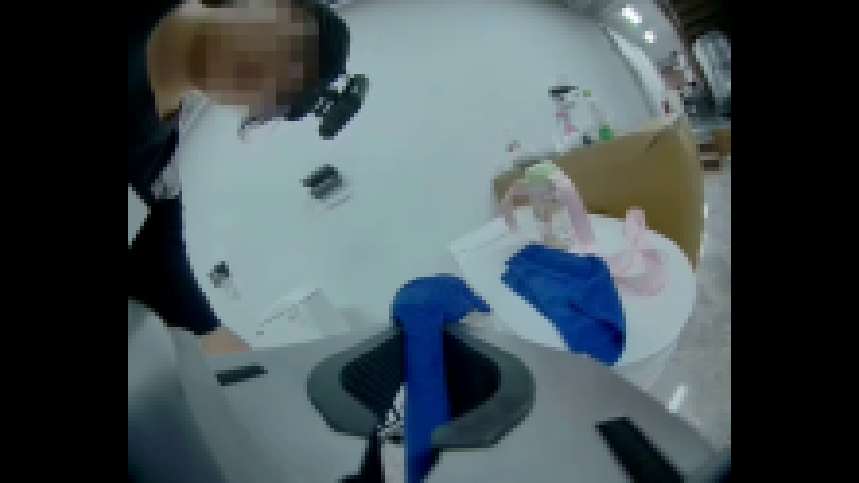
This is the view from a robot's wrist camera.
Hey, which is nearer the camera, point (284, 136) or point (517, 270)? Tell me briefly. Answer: Point (517, 270) sits closer.
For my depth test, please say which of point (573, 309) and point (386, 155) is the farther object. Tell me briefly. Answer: The more distant is point (386, 155).
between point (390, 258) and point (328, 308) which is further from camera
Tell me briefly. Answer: My answer is point (390, 258).
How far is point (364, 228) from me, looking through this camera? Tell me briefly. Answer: 85.5 cm or so.
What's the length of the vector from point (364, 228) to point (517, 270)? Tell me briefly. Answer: Around 75.9 cm, point to point.
